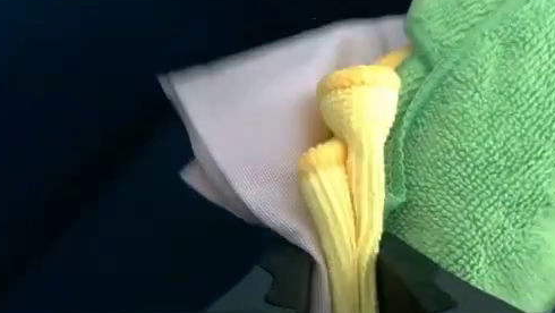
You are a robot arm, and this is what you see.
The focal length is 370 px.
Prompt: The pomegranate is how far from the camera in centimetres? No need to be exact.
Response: no pomegranate in this image

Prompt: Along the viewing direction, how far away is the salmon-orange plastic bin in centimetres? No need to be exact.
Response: no salmon-orange plastic bin visible

